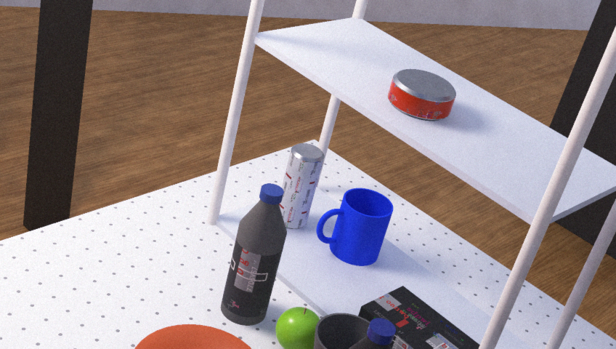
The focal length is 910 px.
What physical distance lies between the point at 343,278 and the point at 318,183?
280mm

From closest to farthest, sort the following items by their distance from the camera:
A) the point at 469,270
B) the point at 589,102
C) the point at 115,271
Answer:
1. the point at 589,102
2. the point at 115,271
3. the point at 469,270

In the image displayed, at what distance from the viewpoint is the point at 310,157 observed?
1395 mm

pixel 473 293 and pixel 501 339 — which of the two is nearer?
pixel 501 339

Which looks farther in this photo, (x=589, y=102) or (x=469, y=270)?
(x=469, y=270)

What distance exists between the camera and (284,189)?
1.432m

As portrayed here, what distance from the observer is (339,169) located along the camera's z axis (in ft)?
5.498

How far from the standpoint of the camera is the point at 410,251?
4.924ft

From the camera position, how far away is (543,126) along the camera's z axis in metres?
1.236

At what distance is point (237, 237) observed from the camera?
1.204m

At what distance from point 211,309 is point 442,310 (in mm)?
352

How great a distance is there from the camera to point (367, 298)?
135.0 cm

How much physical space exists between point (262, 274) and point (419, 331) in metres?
0.232

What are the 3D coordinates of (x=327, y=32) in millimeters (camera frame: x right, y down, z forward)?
(28, -210, 1348)

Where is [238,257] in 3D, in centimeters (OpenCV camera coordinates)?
(-9.2, 10.9, 120.7)

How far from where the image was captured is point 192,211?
4.775ft

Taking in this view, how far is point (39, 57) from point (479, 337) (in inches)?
60.98

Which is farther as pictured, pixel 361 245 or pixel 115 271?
pixel 361 245

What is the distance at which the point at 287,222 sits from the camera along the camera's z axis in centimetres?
144.9

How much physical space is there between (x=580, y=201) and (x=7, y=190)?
7.102 feet

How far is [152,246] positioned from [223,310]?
0.169 meters

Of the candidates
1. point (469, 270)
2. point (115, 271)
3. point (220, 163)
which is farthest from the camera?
point (469, 270)

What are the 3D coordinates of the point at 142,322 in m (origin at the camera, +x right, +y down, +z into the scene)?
(-0.220, 0.197, 1.213)
